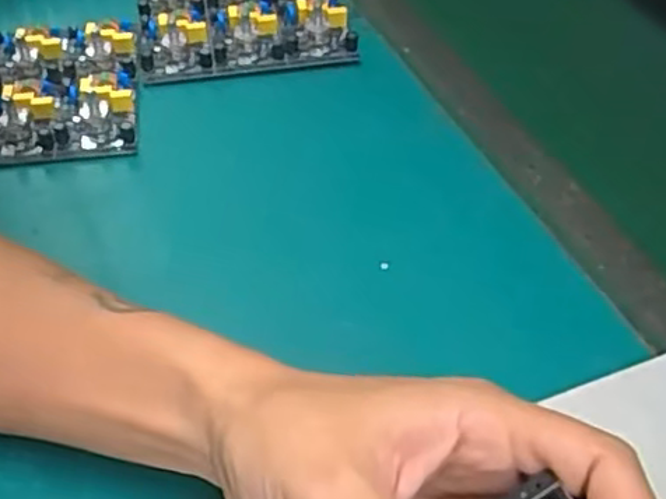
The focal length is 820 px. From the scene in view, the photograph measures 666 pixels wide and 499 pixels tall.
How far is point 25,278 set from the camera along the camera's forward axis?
12.44 inches

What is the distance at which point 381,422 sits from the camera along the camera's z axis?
0.247 m

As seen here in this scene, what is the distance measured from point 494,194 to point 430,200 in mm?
35

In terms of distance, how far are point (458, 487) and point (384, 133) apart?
0.275 metres

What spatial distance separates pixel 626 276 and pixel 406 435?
8.45 inches

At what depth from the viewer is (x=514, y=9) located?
633 millimetres

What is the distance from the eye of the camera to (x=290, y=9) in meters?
0.548

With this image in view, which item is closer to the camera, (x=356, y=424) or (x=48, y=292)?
(x=356, y=424)

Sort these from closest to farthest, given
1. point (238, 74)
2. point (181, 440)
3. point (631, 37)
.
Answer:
point (181, 440) < point (238, 74) < point (631, 37)

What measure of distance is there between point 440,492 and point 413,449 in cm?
2.8

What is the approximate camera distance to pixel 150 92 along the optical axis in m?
0.506

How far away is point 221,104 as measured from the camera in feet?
1.679

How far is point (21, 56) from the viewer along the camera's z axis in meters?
0.505

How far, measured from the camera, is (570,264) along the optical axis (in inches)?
16.88

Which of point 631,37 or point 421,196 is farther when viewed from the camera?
point 631,37

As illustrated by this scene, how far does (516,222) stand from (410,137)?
0.082 meters

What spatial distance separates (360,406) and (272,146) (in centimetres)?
26.9

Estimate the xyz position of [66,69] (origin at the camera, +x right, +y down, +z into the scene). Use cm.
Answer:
(-16.8, -11.4, 49.9)

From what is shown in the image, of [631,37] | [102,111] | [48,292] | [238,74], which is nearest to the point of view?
[48,292]

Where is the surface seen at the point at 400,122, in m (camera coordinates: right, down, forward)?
(0.040, -0.077, 0.496)

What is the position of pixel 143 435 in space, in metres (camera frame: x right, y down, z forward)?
(-0.067, 0.065, 0.290)

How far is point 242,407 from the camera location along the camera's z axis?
26.1 cm

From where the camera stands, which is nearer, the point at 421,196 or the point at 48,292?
the point at 48,292
